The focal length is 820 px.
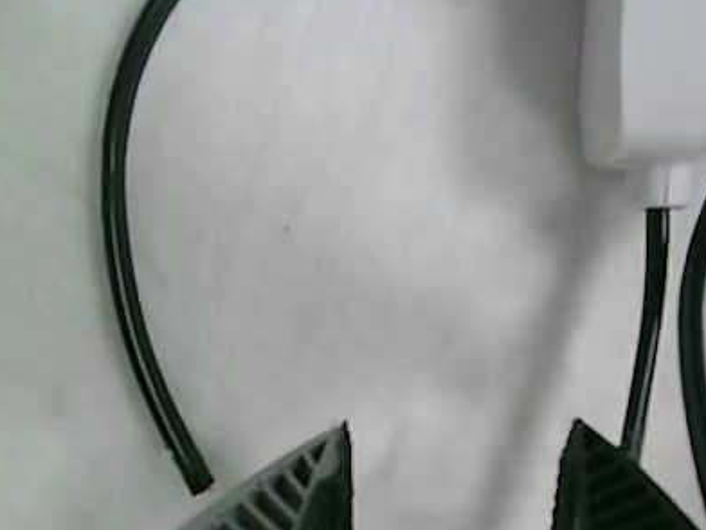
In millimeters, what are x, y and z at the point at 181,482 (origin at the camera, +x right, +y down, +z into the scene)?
(-33, 42, 159)

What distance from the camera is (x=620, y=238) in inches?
5.87

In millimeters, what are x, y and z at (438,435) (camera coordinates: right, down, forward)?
(16, 32, 153)

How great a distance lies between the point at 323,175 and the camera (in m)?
0.153

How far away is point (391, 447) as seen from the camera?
153 millimetres

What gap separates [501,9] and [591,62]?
2.4 cm

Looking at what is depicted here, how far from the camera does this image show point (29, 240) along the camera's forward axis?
15.9cm

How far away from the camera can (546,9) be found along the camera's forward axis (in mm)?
149

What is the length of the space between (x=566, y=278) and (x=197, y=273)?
0.227ft

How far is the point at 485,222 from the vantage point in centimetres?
15.1

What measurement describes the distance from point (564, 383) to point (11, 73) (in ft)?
0.391

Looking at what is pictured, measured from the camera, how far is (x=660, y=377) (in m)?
0.150

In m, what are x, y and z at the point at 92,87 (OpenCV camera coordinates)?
(-0.049, -0.033, 0.157)

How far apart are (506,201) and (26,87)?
0.093m

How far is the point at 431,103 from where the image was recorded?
0.495ft

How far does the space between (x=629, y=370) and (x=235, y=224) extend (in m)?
0.078

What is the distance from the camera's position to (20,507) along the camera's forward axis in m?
0.160

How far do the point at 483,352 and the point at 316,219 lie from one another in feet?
0.132
